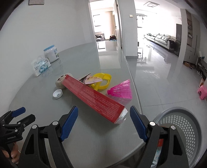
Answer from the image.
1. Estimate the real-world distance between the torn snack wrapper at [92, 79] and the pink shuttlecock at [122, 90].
~7.9 cm
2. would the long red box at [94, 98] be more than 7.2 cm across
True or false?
false
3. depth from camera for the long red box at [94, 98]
Estimated at 15.6 cm.
